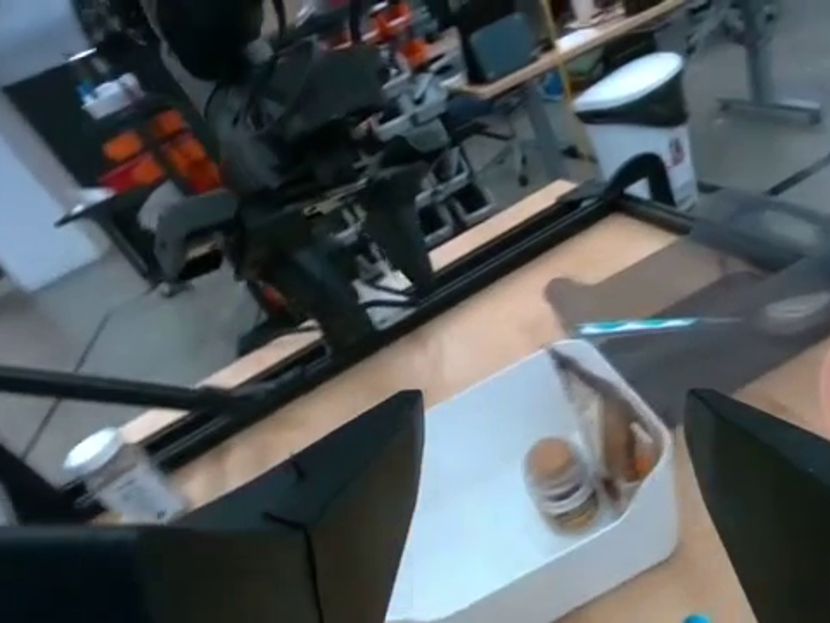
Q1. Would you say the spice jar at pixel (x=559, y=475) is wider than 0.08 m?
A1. nope

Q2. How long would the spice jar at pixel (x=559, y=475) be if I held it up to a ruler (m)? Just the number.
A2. 0.06

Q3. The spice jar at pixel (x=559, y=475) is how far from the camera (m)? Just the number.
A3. 0.33

